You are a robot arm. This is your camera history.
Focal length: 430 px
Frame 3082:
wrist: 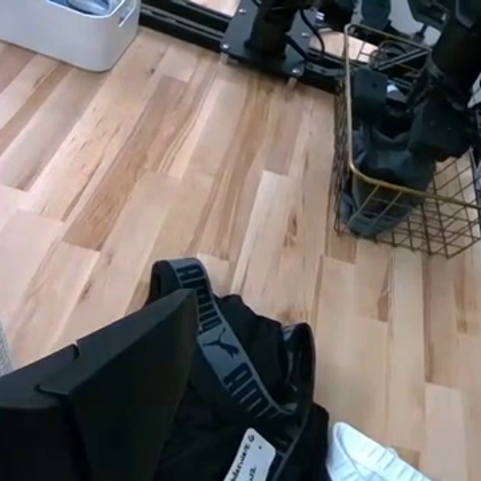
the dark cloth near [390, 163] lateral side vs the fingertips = right
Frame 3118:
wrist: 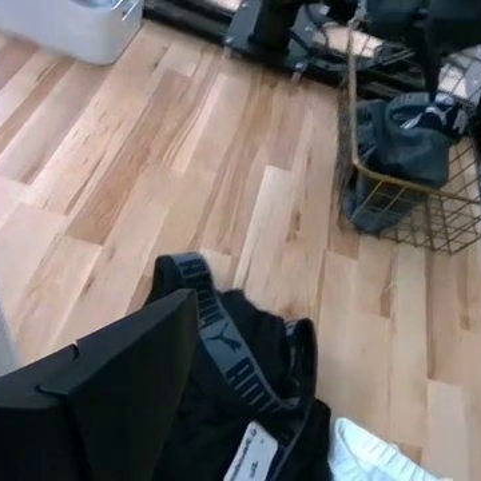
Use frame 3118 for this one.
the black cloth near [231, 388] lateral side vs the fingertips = left
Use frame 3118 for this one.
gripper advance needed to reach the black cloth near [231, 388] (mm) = 192
